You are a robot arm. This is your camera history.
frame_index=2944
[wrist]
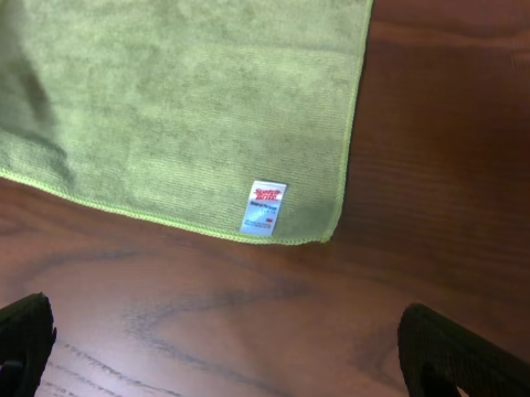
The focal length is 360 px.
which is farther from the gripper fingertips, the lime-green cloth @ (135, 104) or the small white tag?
lime-green cloth
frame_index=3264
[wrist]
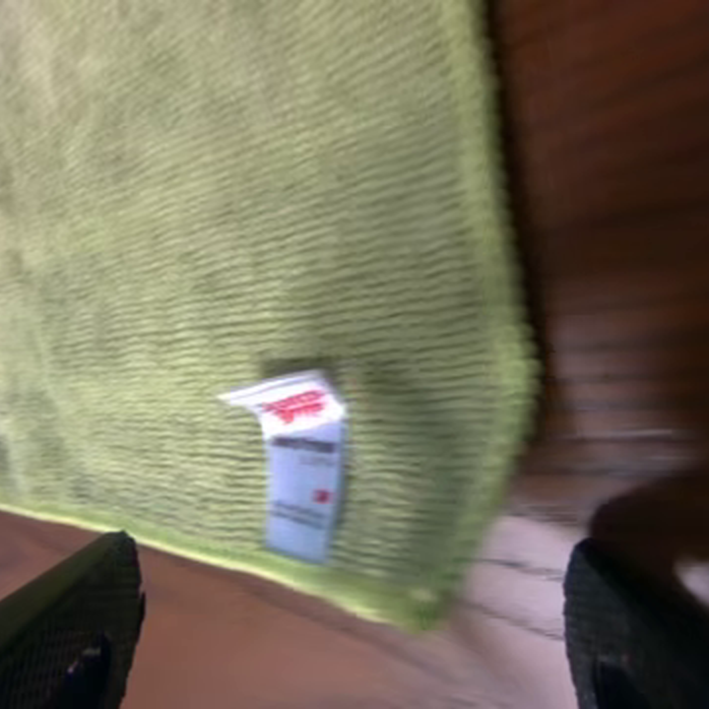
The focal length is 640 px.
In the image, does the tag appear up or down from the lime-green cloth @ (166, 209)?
down
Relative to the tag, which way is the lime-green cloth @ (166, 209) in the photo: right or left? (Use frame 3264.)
left
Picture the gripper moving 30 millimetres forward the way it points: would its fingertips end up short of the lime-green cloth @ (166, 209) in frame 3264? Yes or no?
yes
